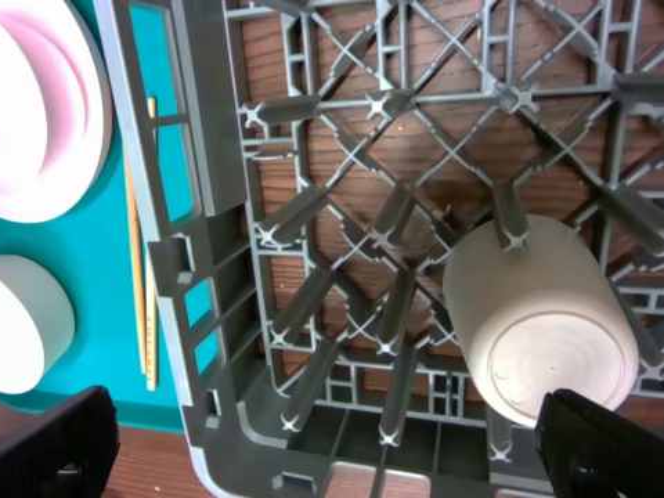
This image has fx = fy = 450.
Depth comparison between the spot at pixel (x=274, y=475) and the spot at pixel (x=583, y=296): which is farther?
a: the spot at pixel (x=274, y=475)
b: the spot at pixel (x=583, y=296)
a
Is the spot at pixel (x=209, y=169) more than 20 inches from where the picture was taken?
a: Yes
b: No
b
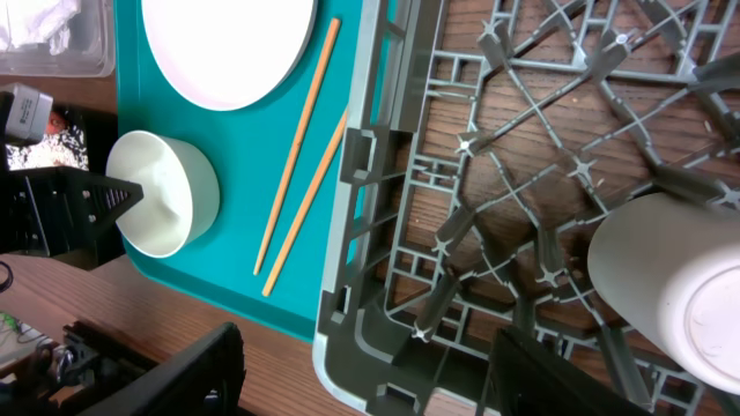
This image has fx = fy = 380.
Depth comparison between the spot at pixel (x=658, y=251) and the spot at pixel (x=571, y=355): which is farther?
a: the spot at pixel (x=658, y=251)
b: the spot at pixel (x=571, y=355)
b
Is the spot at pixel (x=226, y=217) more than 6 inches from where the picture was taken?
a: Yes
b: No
a
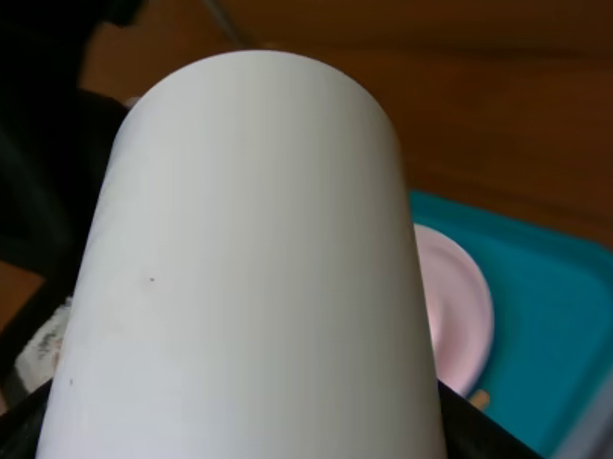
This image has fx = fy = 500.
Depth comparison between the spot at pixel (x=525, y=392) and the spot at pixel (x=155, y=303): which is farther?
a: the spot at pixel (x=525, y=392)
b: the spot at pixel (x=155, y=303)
a
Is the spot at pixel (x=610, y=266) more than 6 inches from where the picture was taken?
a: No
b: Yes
b
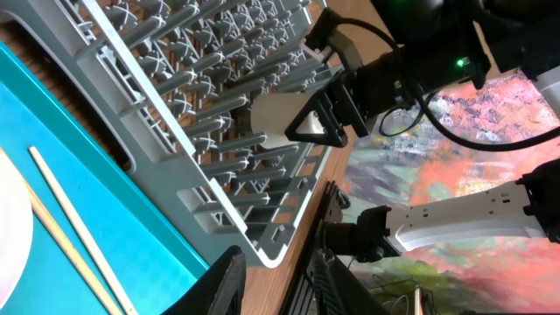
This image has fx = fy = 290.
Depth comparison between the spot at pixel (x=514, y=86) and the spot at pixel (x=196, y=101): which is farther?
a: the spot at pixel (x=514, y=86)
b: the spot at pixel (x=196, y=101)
a
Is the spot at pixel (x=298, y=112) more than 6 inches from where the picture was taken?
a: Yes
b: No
a
